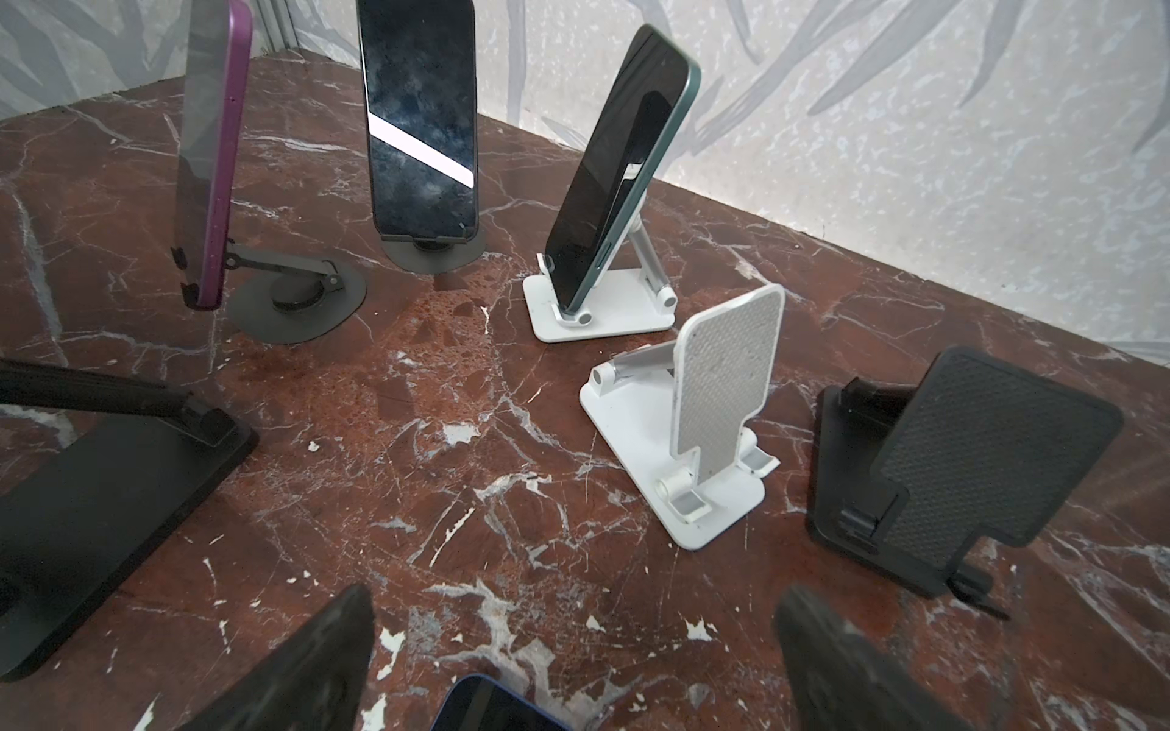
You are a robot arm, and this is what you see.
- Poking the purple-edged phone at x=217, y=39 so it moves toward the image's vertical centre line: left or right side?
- left
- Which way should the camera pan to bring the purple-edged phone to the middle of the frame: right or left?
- left
